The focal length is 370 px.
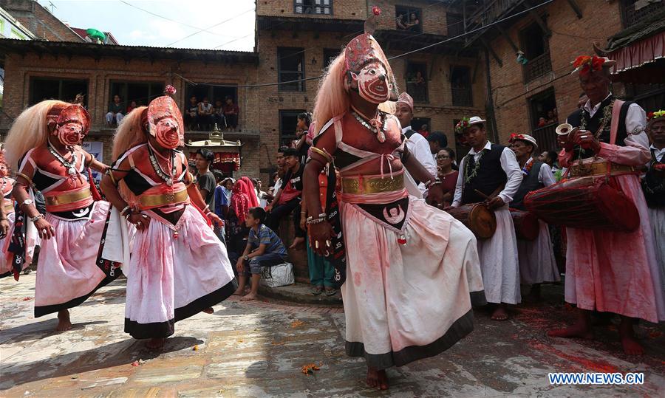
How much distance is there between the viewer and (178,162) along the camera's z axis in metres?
3.59

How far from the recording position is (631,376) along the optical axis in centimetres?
226

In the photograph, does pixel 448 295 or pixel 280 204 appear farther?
pixel 280 204

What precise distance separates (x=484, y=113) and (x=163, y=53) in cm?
1555

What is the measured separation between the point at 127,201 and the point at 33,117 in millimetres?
1648

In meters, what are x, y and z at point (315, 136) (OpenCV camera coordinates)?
(-0.11, -0.43, 2.53)

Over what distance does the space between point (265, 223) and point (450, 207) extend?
3.07m

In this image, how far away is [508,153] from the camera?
3877mm

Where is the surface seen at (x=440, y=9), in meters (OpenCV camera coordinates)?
(5.59, -9.81, 18.91)

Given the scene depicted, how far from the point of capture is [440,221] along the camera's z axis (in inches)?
94.7

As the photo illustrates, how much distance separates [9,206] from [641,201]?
932 cm

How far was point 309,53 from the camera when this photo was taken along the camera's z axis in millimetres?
17703

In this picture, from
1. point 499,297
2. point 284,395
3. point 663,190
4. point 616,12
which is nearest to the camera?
point 284,395

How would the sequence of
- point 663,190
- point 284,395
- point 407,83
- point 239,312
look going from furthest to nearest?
point 407,83, point 239,312, point 663,190, point 284,395

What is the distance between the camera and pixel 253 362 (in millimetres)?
2711

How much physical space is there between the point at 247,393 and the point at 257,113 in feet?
52.3

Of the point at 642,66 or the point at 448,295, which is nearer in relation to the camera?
the point at 448,295

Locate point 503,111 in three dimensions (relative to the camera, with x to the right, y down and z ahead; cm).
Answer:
(781, -398, 1672)

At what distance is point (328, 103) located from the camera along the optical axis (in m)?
2.54

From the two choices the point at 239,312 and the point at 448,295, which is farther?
the point at 239,312

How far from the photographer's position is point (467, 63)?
1878cm

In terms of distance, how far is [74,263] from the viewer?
12.8 ft

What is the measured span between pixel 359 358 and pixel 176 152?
2.59m
